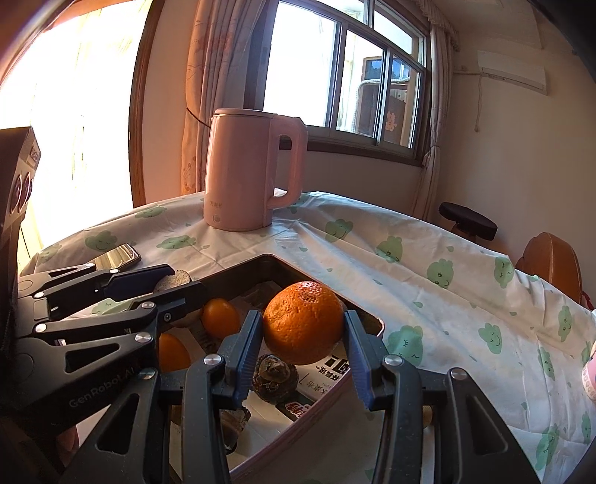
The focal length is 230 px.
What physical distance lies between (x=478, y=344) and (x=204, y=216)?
49.4 cm

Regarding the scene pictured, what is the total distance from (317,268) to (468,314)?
0.757 ft

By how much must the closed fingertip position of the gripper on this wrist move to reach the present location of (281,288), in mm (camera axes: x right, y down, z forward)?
(-23, 0, 128)

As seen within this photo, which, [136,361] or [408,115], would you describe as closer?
[136,361]

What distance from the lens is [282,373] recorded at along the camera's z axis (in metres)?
0.15

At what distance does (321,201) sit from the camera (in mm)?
431

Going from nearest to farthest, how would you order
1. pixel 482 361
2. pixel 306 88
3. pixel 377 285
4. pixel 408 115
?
pixel 482 361 → pixel 377 285 → pixel 306 88 → pixel 408 115

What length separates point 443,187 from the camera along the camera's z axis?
2.02 m

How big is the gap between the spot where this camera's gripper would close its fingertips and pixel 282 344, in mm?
29

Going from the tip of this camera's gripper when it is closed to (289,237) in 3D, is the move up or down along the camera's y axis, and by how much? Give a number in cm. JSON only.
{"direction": "up", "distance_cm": 6.8}

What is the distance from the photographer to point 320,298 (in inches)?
4.33

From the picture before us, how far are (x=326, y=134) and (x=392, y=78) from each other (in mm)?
980

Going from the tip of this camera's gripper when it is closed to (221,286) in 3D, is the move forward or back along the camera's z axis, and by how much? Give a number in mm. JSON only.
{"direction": "forward", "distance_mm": 89}

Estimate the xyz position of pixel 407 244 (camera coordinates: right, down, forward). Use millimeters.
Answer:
(173, -20, 342)

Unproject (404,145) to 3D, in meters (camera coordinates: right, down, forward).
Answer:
(1.000, -1.073, 1.854)

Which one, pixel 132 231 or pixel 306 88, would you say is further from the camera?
pixel 306 88

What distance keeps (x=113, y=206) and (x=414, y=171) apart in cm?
233.4

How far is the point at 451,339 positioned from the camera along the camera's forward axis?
21.0 cm

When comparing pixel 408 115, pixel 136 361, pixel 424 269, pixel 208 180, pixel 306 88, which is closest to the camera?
pixel 136 361

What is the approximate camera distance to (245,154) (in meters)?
0.34

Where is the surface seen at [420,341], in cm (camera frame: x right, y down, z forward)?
(12.8, 9.1, 20.8)

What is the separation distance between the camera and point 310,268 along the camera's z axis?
0.31 metres

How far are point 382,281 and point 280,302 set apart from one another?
0.734 feet

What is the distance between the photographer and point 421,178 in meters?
1.96

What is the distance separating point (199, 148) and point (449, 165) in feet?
7.59

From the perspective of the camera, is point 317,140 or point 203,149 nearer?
point 203,149

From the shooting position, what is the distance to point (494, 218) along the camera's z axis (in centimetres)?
165.6
